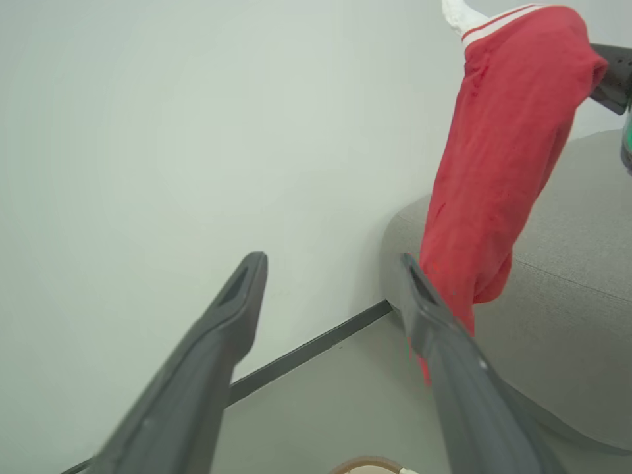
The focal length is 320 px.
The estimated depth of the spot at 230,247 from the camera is 0.617 m.
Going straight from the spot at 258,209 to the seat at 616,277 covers 0.571 m.
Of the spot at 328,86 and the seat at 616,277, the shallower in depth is the seat at 616,277.
